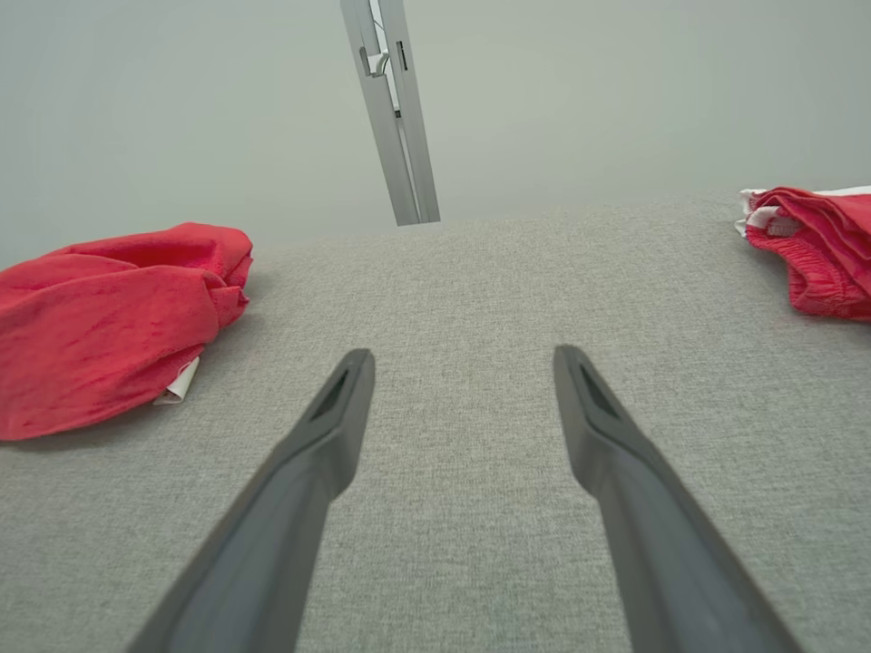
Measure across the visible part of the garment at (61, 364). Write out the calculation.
Real size ≈ 9.4 cm
Edges: (36, 258), (76, 427)
Apparent size = √((76 - 36)² + (427 - 258)²) = 174 px
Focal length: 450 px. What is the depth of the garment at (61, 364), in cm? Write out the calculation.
Distance from the camera = focal length · real size / apparent size = 450 · 9.4 / 174 = 24.3 cm
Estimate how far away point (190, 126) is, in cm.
68.9
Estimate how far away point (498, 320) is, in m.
0.27
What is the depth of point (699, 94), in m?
0.60
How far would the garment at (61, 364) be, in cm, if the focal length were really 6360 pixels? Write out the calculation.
Distance from the camera = focal length · real size / apparent size = 6360 · 9.4 / 174 = 343.6 cm
